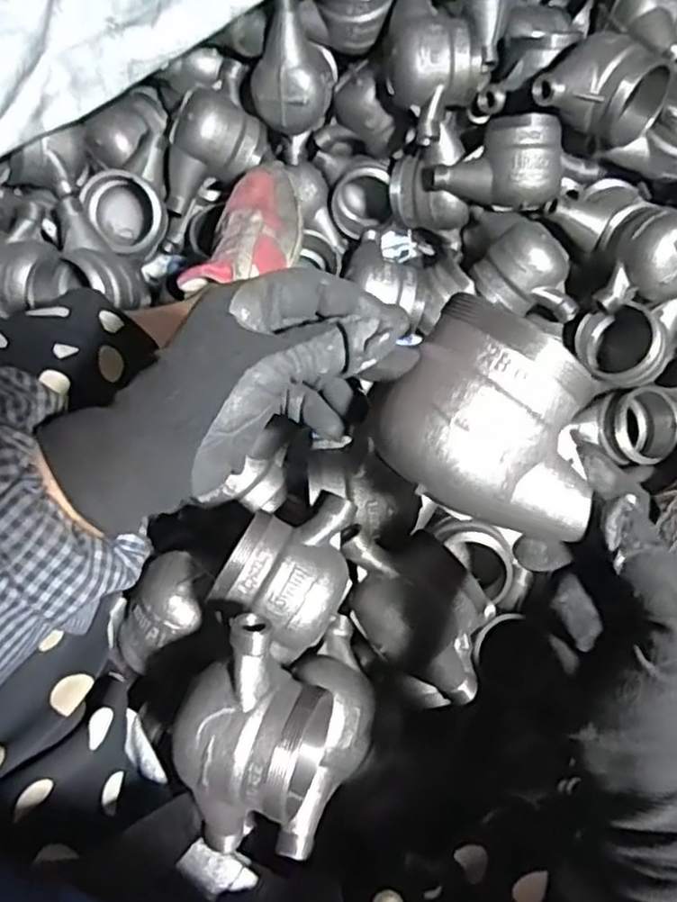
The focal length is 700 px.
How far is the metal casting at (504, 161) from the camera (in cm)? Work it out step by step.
Opposite edges: (423, 174), (562, 174)
Real size: about 14.5 cm
Size in the image = 562 - 423 = 139 px
Distance = focal length * real size / size in the image = 700 * 14.5 / 139 = 73.0 cm
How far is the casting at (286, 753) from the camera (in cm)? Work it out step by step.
Opposite edges: (321, 654), (211, 848)
Real size: about 14.0 cm
Size in the image = sqrt((321 - 211)^2 + (848 - 654)^2) = 223 px
Distance = focal length * real size / size in the image = 700 * 14.0 / 223 = 43.9 cm
